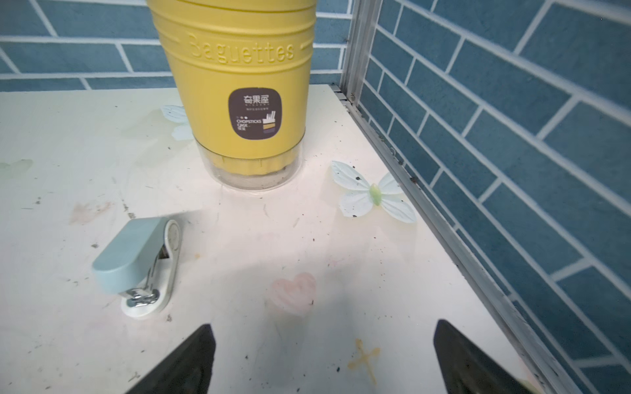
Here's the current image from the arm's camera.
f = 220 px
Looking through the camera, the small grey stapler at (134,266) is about 5.2 inches away.
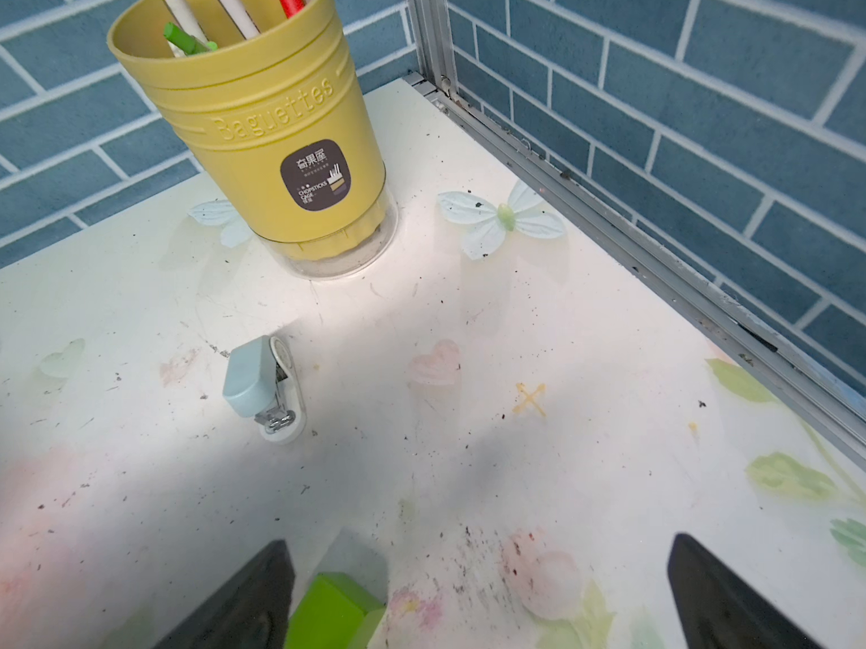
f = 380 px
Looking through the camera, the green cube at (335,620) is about 6.8 inches away.
